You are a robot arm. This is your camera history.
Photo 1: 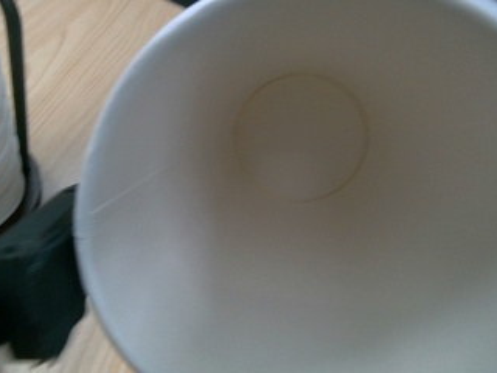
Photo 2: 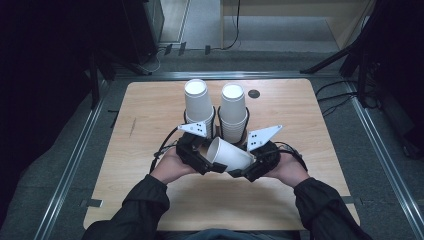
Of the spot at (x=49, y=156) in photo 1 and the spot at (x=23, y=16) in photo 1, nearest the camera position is the spot at (x=49, y=156) in photo 1.
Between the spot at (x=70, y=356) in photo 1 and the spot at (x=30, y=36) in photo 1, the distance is 28.9 centimeters.
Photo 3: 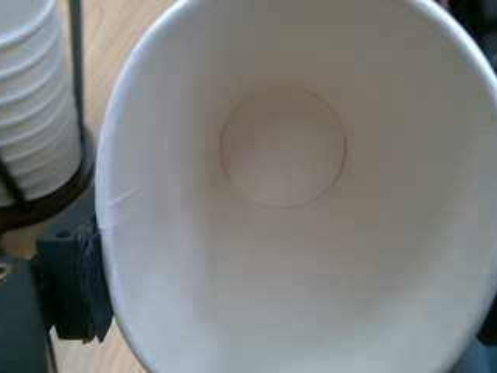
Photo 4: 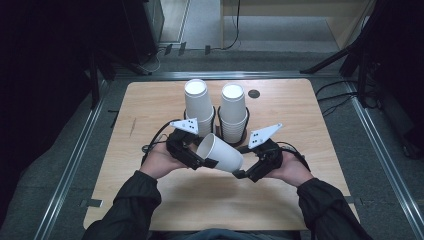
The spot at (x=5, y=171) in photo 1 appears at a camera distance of 17.5 centimeters.
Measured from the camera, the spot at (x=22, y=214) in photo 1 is 19.9 centimeters away.
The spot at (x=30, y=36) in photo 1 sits 30.8 centimeters from the camera.
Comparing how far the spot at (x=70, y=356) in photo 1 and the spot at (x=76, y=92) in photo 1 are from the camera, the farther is the spot at (x=76, y=92) in photo 1.
